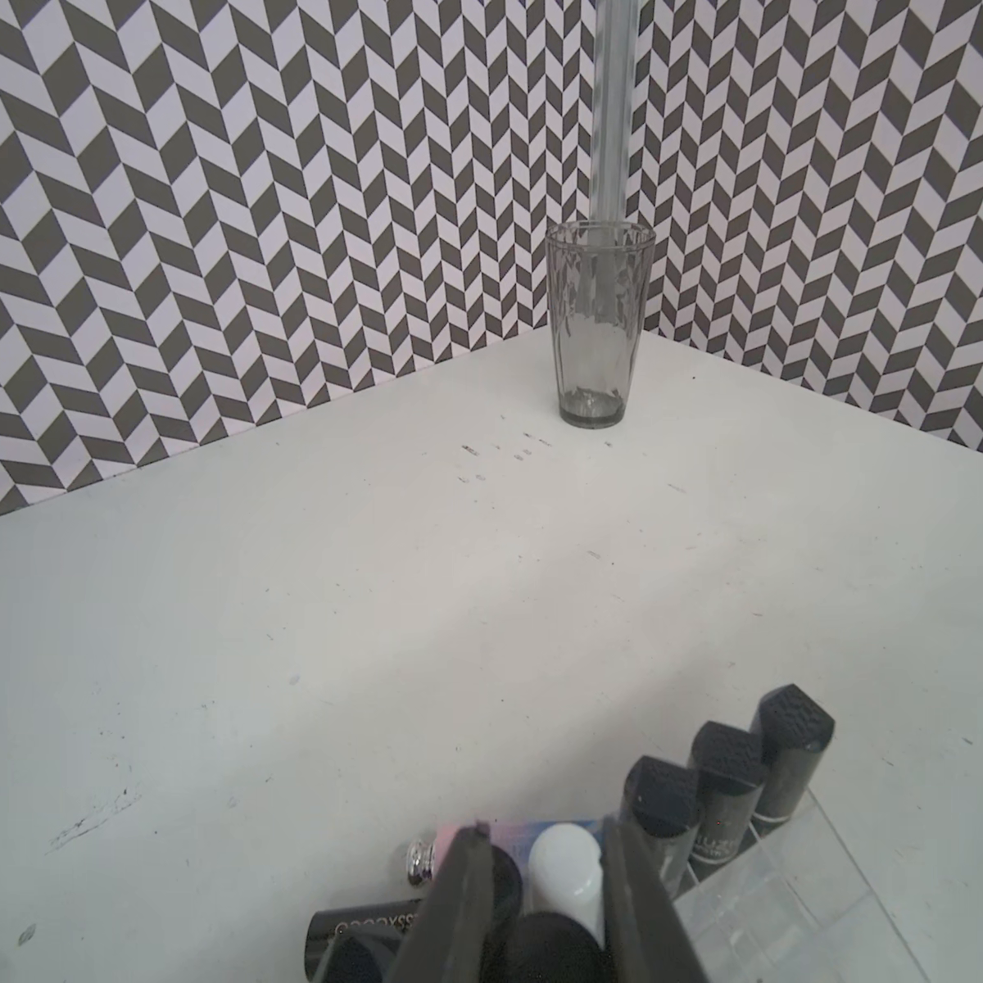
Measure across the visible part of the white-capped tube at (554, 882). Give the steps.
Physical span ≈ 1.1 cm
Edges: (526, 883), (602, 881)
Span in pixels = √((602 - 526)² + (883 - 881)²) = 76 px
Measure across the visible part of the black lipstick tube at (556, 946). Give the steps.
Physical span ≈ 1.1 cm
Edges: (504, 946), (600, 946)
Span in pixels = 600 - 504 = 96 px
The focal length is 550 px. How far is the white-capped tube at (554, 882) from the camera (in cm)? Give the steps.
Depth = focal length · physical span / span in pixels = 550 · 1.1 / 76 = 8.0 cm
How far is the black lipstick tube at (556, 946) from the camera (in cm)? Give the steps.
Depth = focal length · physical span / span in pixels = 550 · 1.1 / 96 = 6.3 cm
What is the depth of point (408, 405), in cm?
51.4
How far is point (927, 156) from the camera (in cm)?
44.2
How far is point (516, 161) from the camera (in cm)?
56.5
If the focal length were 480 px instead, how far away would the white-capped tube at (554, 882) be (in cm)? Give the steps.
Depth = focal length · physical span / span in pixels = 480 · 1.1 / 76 = 6.9 cm
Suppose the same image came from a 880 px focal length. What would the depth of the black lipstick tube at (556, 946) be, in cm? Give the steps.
Depth = focal length · physical span / span in pixels = 880 · 1.1 / 96 = 10.1 cm
